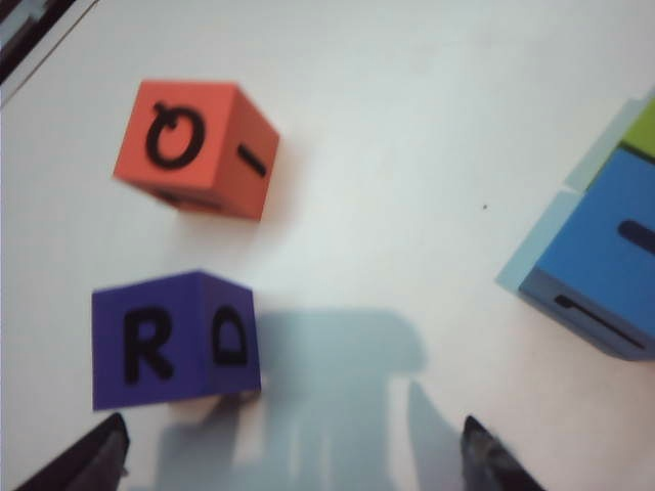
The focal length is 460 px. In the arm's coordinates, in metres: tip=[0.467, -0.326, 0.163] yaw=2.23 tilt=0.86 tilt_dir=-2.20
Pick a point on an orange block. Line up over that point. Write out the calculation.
Orange block: pixel (199, 147)
Spot straight below the gripper: (397, 415)
Offset right in the picture ≈ -0.074 m
Offset up in the picture ≈ 0.108 m
Picture right, in the arm's axes = (cos(yaw), sin(yaw)) = (cos(2.23), sin(2.23)) = (-0.612, 0.790)
Picture up, in the arm's axes = (-sin(yaw), cos(yaw)) = (-0.790, -0.612)
Move = offset right × picture right + offset up × picture up = -0.074 × (-0.612, 0.790) + 0.108 × (-0.790, -0.612) = (-0.040, -0.125) m
New position = tip + move = (0.467, -0.326) + (-0.040, -0.125) = (0.427, -0.451) m
Distance to move = √((-0.040)² + (-0.125)²) = 0.131 m
Lined up to begin with (within 0.02 m)? 0.131 ≥ 0.02, so no
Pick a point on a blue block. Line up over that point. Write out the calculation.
Blue block: pixel (592, 278)
Spot straight below the gripper: (397, 415)
Offset right in the picture ≈ 0.073 m
Offset up in the picture ≈ 0.046 m
Picture right, in the arm's axes = (cos(yaw), sin(yaw)) = (cos(2.23), sin(2.23)) = (-0.612, 0.790)
Picture up, in the arm's axes = (-sin(yaw), cos(yaw)) = (-0.790, -0.612)
Move = offset right × picture right + offset up × picture up = 0.073 × (-0.612, 0.790) + 0.046 × (-0.790, -0.612) = (-0.081, 0.030) m
New position = tip + move = (0.467, -0.326) + (-0.081, 0.030) = (0.386, -0.296) m
Distance to move = √((-0.081)² + 0.030²) = 0.086 m
Lined up to begin with (within 0.02 m)? 0.086 ≥ 0.02, so no
